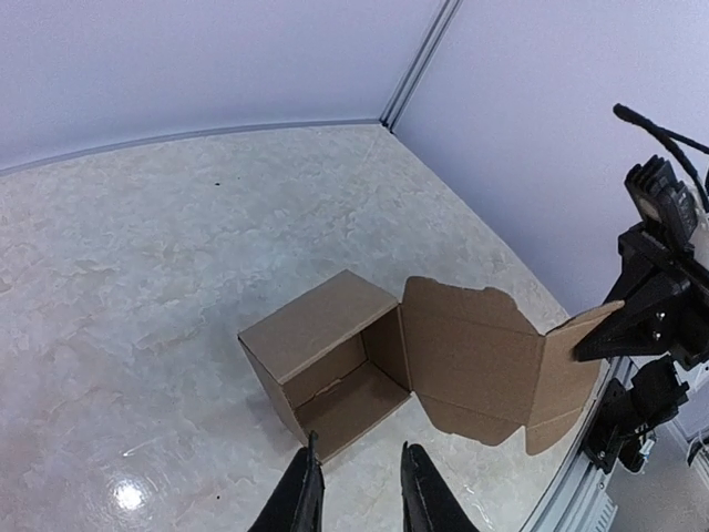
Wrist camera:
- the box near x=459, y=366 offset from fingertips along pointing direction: 15 cm
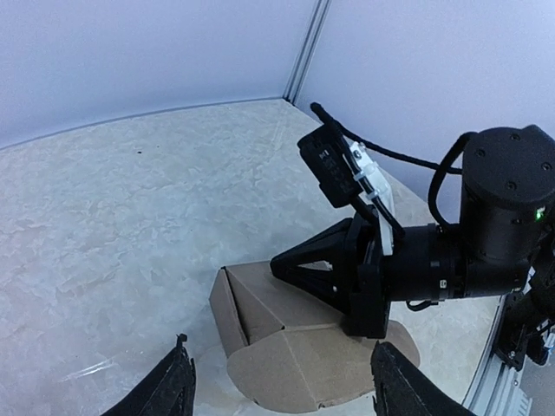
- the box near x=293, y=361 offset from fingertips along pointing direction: 5 cm
